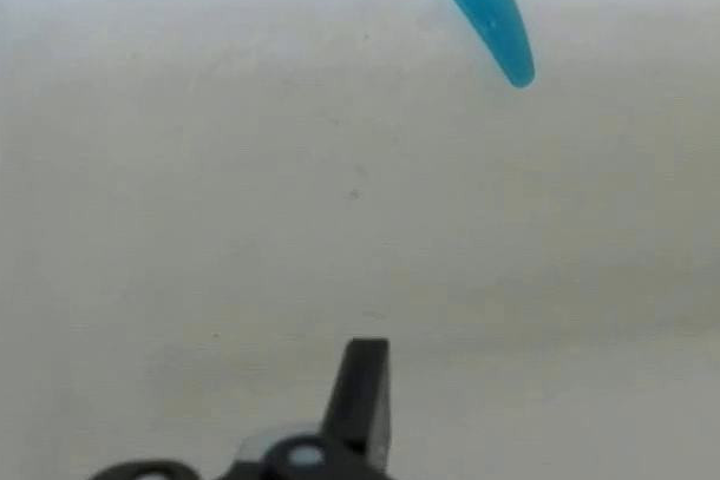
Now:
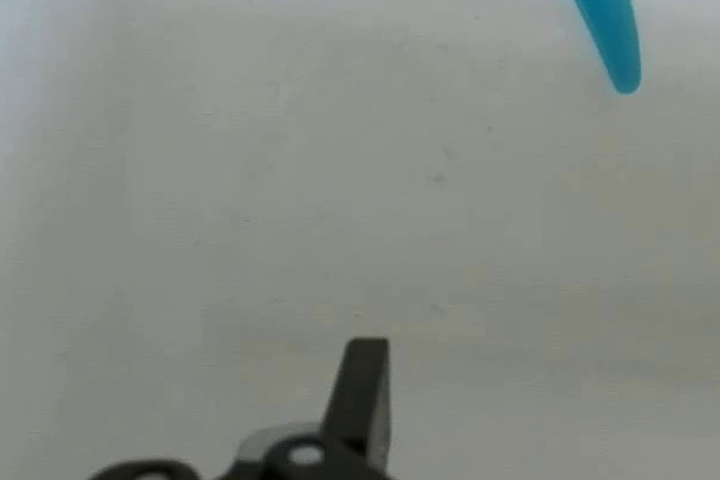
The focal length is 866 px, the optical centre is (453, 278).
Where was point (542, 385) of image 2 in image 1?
[485, 367]
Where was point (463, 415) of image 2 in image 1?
[415, 408]
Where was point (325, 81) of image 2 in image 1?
[225, 123]
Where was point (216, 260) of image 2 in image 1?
[148, 308]
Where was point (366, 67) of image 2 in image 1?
[264, 102]
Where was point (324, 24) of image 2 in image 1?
[214, 68]
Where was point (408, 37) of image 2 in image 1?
[301, 67]
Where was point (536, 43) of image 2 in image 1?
[428, 52]
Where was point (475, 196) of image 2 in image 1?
[392, 206]
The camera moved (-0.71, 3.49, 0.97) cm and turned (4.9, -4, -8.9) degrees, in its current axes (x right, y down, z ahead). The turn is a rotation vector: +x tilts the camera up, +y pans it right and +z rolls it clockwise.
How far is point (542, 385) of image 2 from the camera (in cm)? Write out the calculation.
Same point in image 1: (485, 367)
Lens distortion: small
Corrected for the turn = (485, 367) rotated by (-4.9, 4, 8.9) degrees = (526, 452)
Parallax in y = 452 - 385 = 67 px
Pixels from centre = 452 - 278 = 174 px
Depth = (focal length * move down - pixels from centre * move ahead) / parallax = (866 * 3.49 - 174 * 0.97) / 67 = (3022.34 - 168.78) / 67 = 2853.56 / 67 = 42.6 cm
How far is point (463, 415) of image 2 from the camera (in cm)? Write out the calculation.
Same point in image 1: (415, 408)
Lens distortion: small
Corrected for the turn = (415, 408) rotated by (-4.9, 4, 8.9) degrees = (449, 481)
Parallax in y = 481 - 415 = 66 px
Pixels from centre = 481 - 278 = 203 px
Depth = (focal length * move down - pixels from centre * move ahead) / parallax = (866 * 3.49 - 203 * 0.97) / 66 = (3022.34 - 196.91) / 66 = 2825.43 / 66 = 42.8 cm
